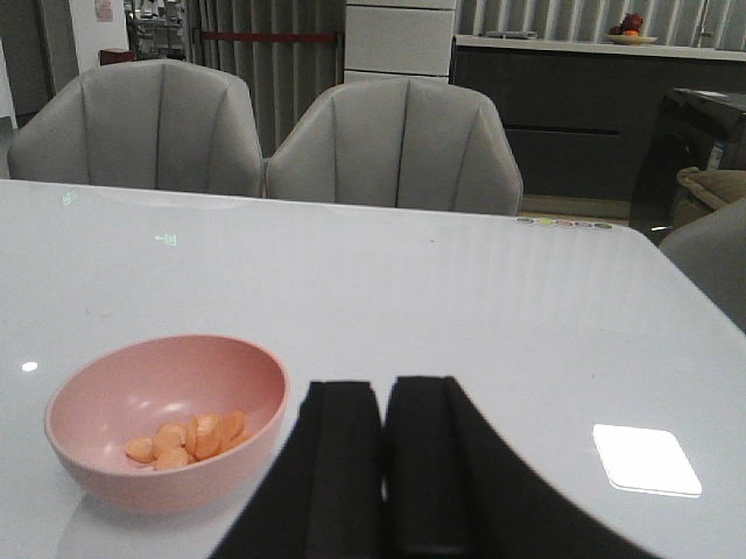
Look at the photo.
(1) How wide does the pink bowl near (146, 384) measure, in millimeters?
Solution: 126
